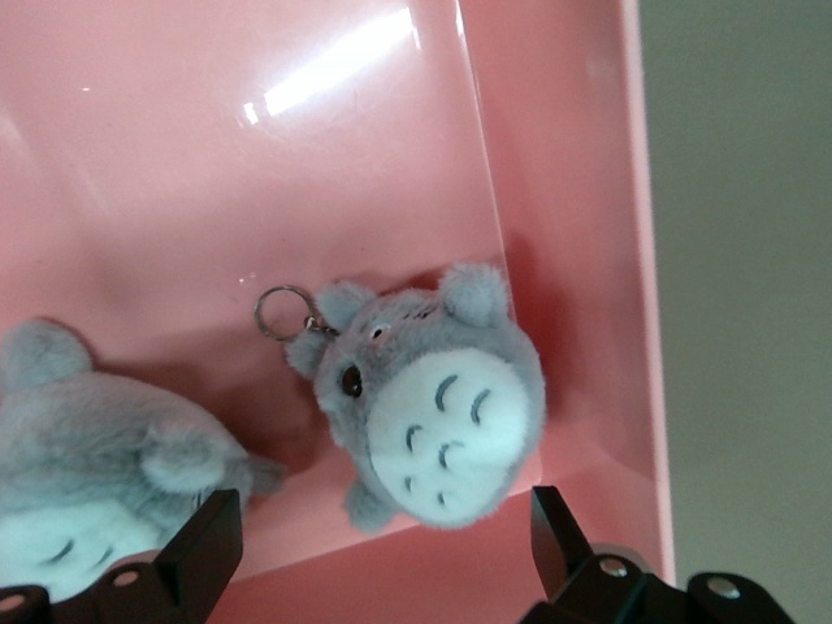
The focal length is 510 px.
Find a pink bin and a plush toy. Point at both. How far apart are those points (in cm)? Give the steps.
Pink bin: pixel (203, 155), depth ≈ 19.3 cm
Plush toy: pixel (429, 377), depth ≈ 16.7 cm
Gap across the image ≈ 11.9 cm
Depth gap = 19.3 − 16.7 = 2.6 cm
Straight-line distance = √(gap across the image² + depth gap²) = √(11.9² + 2.6²) = 12.2 cm
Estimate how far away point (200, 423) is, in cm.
17.3
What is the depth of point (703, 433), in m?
0.28
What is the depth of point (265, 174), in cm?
19.9
